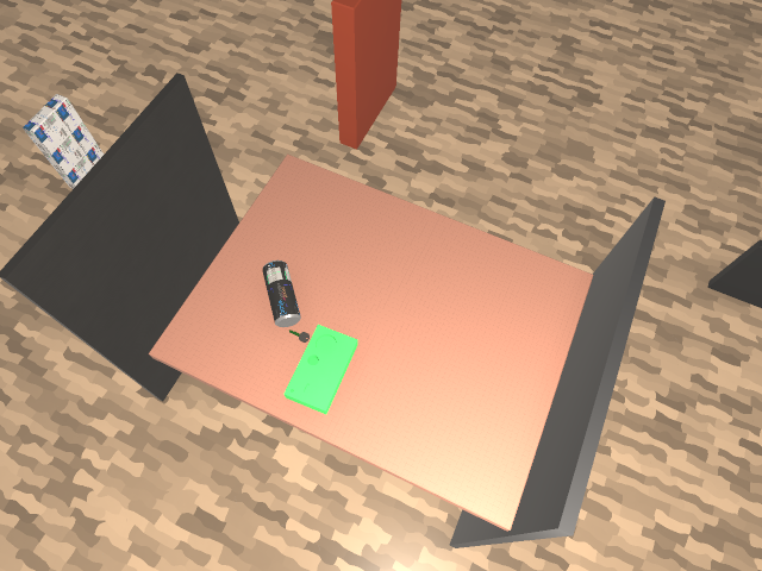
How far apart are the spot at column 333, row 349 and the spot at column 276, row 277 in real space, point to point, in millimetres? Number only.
188
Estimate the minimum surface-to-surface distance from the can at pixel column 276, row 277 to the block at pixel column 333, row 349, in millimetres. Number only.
39
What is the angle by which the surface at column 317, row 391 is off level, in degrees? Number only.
0
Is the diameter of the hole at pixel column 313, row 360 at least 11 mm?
yep
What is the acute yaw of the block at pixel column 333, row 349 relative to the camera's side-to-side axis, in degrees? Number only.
68
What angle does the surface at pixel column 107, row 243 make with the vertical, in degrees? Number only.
0
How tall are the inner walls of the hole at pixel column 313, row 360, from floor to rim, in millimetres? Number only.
20
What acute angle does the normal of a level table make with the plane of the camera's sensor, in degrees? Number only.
63
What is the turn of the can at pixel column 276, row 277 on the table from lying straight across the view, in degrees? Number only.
73
